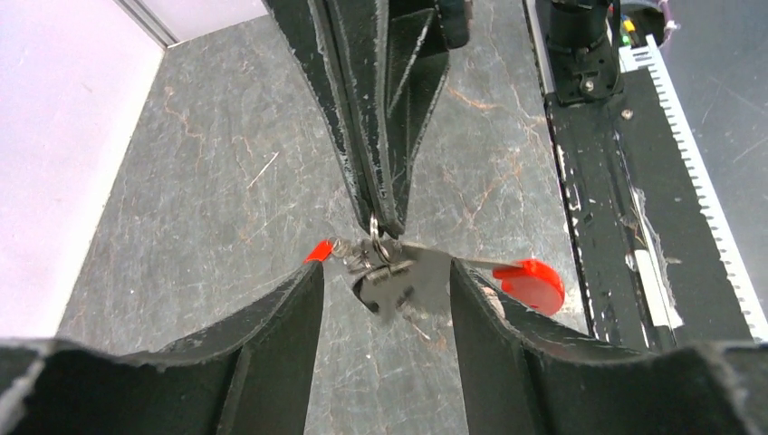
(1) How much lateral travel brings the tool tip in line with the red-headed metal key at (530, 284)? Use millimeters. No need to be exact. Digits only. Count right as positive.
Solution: +59
